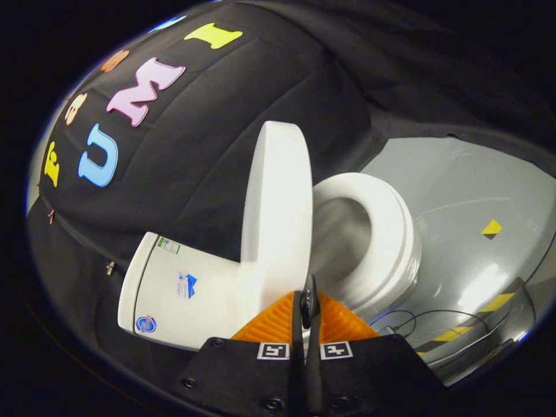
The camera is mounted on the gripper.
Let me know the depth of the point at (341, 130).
33.3in
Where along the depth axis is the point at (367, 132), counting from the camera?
34.9in
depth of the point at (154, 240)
17.5in
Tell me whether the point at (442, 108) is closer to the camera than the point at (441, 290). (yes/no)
no
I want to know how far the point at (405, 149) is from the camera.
29.7in
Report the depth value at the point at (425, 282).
15.6in
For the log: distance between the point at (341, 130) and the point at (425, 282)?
33.4in
